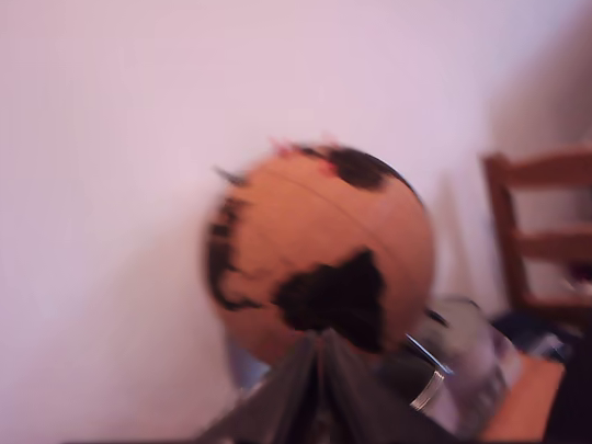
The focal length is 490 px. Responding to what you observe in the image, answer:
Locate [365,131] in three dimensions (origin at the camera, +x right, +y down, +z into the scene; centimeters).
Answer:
(10.4, -13.7, 74.6)

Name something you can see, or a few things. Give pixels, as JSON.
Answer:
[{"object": "chair", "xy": [570, 231]}, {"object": "orange-and-black globe", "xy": [321, 253]}]

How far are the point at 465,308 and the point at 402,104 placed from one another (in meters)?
0.335

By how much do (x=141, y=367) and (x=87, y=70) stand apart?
13.31 inches

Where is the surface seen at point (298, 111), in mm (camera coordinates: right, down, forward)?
(4, -151, 679)

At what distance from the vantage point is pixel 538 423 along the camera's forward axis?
0.599m

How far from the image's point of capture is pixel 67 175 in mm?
537

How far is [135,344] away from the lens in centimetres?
57.4

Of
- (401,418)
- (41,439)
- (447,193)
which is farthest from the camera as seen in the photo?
(447,193)

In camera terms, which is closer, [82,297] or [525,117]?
[82,297]

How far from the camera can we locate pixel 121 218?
568mm

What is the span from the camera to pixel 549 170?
763mm

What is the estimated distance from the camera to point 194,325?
61.7 cm

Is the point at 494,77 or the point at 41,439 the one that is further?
the point at 494,77

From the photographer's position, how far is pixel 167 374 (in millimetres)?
594

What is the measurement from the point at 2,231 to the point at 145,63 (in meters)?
0.238

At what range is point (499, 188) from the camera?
0.810 m

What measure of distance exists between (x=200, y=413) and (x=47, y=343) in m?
0.205
